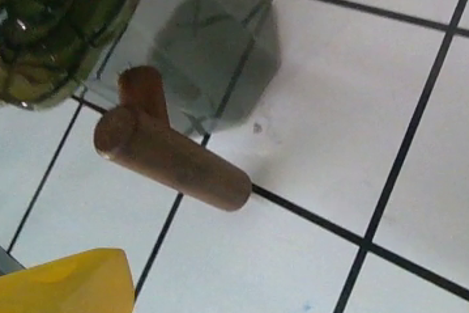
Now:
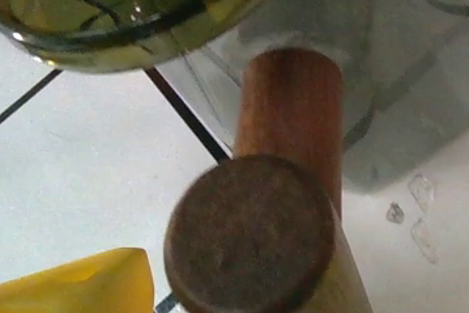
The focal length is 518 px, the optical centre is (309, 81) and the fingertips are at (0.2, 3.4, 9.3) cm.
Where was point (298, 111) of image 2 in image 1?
[135, 89]
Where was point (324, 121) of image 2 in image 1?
[151, 90]
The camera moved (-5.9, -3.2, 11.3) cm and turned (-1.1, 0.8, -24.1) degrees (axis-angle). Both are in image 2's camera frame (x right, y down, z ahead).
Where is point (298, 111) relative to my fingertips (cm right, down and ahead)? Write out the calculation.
Match in image 1: (135, 89)
Lens distortion: small
Without the rotation = (135, 89) rotated by (1.1, -0.8, 24.1) degrees = (141, 6)
Disparity in x = 141 - 298 = -157 px
Pixels from centre = 141 - 309 = -168 px
Depth = (focal length · move right - pixels from centre · move ahead) / disparity = (518 · (-5.9) - (-168) · 11.3) / (-157) = (-3056.2 - (-1898.4)) / (-157) = -1157.8 / (-157) = 7.4 cm
Right of the camera = (x - centre x) · depth / focal length = (298 - 309) · 7.4 / 518 = -0.2 cm
Down from the camera = (y - centre y) · depth / focal length = (111 - 81) · 7.4 / 518 = 0.4 cm
From the fingertips = (right, down, depth) - fingertips = (-0.2, 0.4, 7.4) - (0.2, 3.4, 9.3) = (-0.4, -3.0, -1.9) cm
Between the fingers? no
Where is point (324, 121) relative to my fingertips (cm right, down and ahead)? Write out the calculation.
Match in image 1: (151, 90)
Lens distortion: small
Without the rotation = (151, 90) rotated by (1.1, -0.8, 24.1) degrees = (155, 13)
Disparity in x = 155 - 324 = -169 px
Pixels from centre = 155 - 309 = -154 px
Depth = (focal length · move right - pixels from centre · move ahead) / disparity = (518 · (-5.9) - (-154) · 11.3) / (-169) = (-3056.2 - (-1740.2)) / (-169) = -1316 / (-169) = 7.8 cm
Right of the camera = (x - centre x) · depth / focal length = (324 - 309) · 7.8 / 518 = 0.2 cm
Down from the camera = (y - centre y) · depth / focal length = (121 - 81) · 7.8 / 518 = 0.6 cm
From the fingertips = (right, down, depth) - fingertips = (0.2, 0.6, 7.8) - (0.2, 3.4, 9.3) = (0.0, -2.8, -1.5) cm
Between the fingers? no
